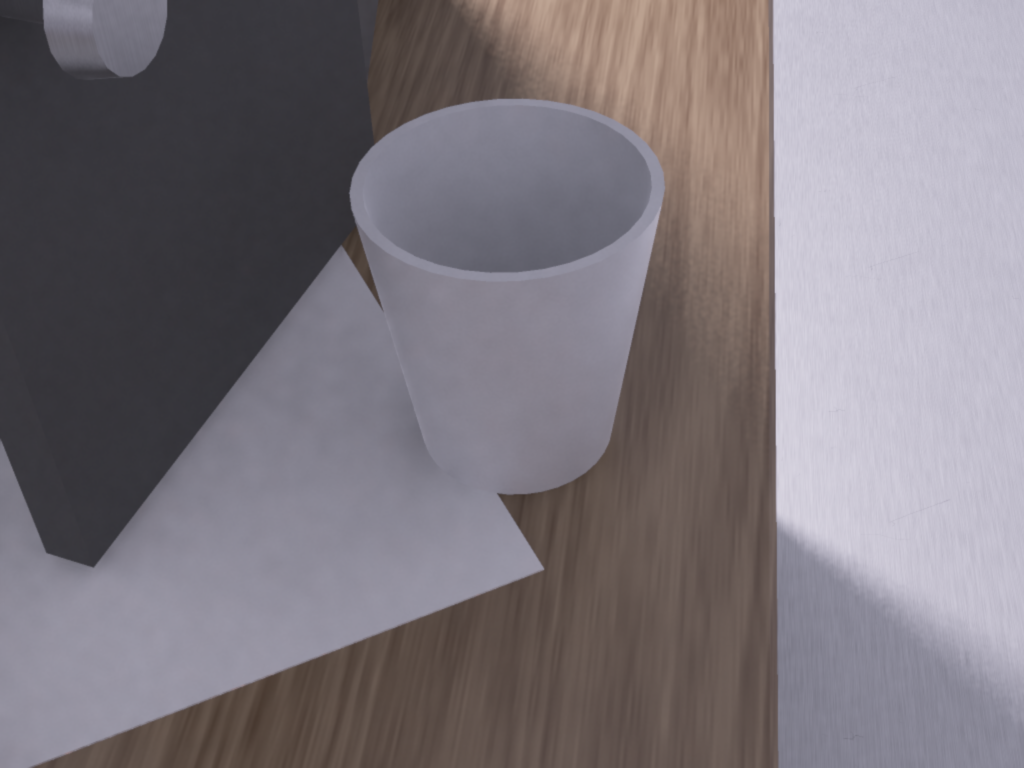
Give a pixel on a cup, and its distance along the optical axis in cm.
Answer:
[511, 337], 31.5 cm

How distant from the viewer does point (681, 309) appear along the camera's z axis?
1.362ft

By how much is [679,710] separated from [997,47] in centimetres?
172.5

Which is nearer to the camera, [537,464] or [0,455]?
[537,464]

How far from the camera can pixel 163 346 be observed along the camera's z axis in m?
0.352

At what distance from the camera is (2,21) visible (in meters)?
0.270

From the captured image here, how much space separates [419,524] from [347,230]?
0.122m

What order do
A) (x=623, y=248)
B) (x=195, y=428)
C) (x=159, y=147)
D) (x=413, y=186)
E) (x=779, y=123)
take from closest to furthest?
(x=623, y=248)
(x=159, y=147)
(x=413, y=186)
(x=195, y=428)
(x=779, y=123)

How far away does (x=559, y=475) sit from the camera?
1.181ft

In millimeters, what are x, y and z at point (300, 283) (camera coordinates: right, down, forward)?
(-63, -30, 417)

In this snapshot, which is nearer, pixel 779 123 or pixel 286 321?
pixel 286 321

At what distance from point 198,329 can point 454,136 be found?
0.084m

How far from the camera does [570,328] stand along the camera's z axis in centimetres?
31.6

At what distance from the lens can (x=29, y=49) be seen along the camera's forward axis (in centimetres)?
27.9

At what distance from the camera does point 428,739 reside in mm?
311

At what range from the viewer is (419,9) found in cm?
55.4

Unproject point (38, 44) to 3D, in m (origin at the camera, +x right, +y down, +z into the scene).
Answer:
(-0.095, -0.068, 0.282)

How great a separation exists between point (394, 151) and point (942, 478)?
1048mm
